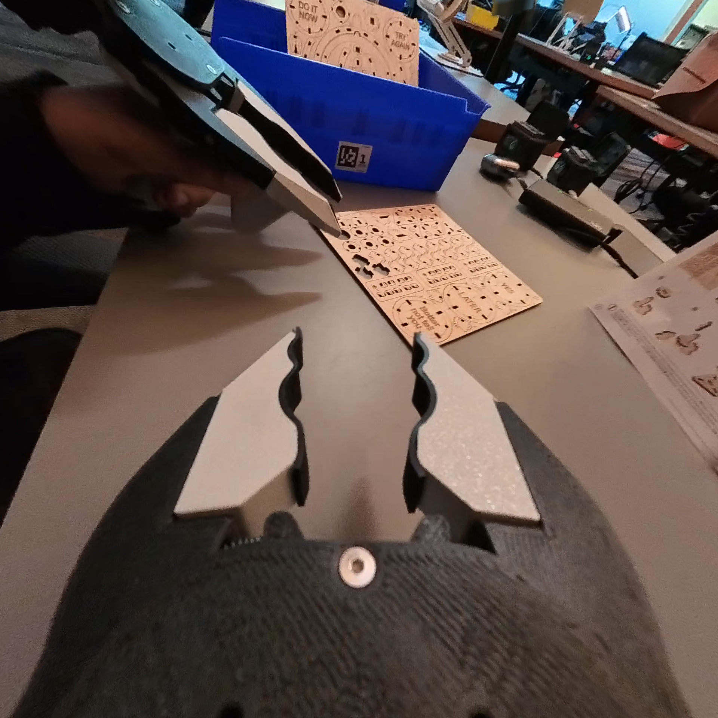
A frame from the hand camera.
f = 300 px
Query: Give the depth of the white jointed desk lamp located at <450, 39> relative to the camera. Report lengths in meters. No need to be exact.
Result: I'd estimate 0.90 m.
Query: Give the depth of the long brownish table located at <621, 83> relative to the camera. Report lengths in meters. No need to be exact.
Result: I'd estimate 1.65 m.
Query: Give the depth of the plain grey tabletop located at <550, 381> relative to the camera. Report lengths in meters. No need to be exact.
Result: I'd estimate 0.25 m.
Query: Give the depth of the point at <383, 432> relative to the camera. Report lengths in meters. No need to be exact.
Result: I'd estimate 0.19 m.
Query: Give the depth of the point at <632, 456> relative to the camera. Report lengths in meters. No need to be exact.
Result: I'd estimate 0.22 m.
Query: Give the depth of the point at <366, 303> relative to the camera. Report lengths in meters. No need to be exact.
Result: I'd estimate 0.25 m.
